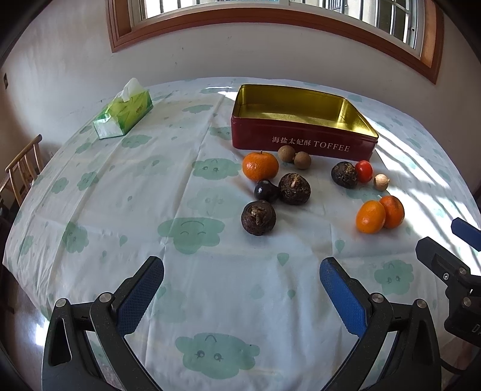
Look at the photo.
**If the gripper were directly over the green tissue pack but should be over the tangerine seen at [259, 166], which way should it shift to correct the error, right or left?**
Right.

**If the image were flipped left-to-right, on which side of the green tissue pack would the tomato seen at [363, 167] be, right or left?**
Left.

**Under the convention that brightness falls off with distance from the lens in a depth image, which object shows up more brightly, the green tissue pack or the tomato seen at [363, 167]?**
The tomato.

**Held up at the same distance, which would hide a larger area of the wall behind it, the green tissue pack or the tangerine seen at [259, 166]?**
The green tissue pack.

**Suppose the frame were flipped horizontally; would the tomato seen at [363, 167] then be rightward of the tangerine seen at [259, 166]?**
No.

**Which would hide a smaller part of the camera image when carried close to the lens, the tangerine seen at [259, 166] or the green tissue pack?**
The tangerine.

